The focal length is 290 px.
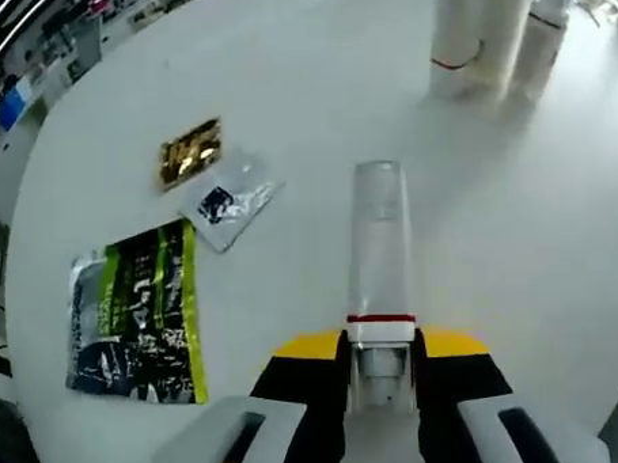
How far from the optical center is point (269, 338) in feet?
0.465

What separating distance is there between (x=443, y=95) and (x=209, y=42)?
36.1cm

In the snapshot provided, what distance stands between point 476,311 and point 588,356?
0.259ft

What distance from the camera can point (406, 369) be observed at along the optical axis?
0.322 ft

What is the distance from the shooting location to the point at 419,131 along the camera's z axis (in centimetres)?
18.1

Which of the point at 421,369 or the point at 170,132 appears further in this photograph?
the point at 170,132

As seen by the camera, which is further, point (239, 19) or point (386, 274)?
point (239, 19)

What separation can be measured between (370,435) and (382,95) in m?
0.230

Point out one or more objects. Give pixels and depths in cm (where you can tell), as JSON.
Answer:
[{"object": "round white table", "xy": [315, 64], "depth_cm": 25.0}, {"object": "green-and-black pouch", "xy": [139, 311], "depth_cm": 16.5}, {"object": "gold sachet", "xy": [189, 152], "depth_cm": 22.4}, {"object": "red band", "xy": [382, 318]}, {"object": "small clear sachet", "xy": [226, 200]}]

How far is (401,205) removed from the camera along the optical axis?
128 mm

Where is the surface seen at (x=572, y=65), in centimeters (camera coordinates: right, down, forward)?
(30.2, -19.7, 18.7)

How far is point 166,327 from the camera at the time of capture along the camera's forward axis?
15.7 cm

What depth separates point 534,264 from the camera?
0.399ft

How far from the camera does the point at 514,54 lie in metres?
0.156

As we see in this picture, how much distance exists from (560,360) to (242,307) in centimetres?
17.4

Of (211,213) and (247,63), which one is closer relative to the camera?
(211,213)

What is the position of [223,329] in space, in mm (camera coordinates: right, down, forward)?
(-49, 54, 149)

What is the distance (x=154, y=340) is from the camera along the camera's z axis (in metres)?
0.154
